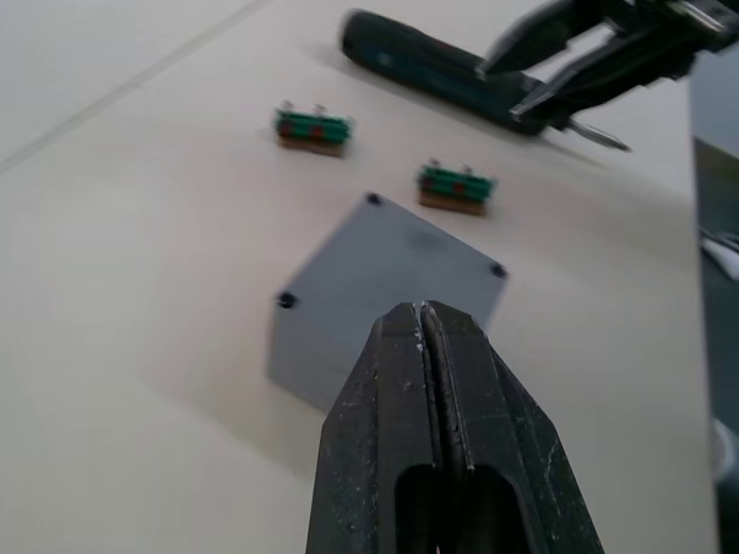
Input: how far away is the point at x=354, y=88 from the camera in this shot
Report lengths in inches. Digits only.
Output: 13.6
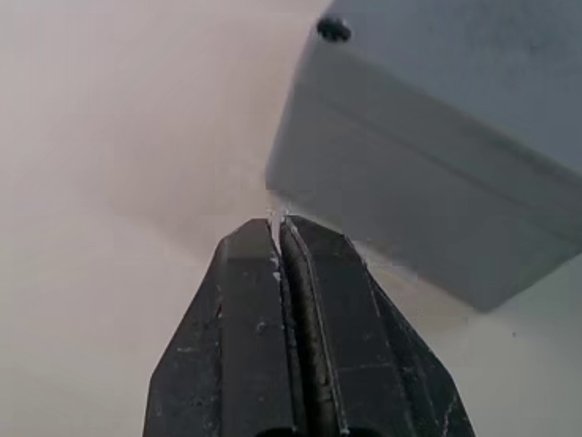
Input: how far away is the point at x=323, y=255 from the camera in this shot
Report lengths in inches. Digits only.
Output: 3.1
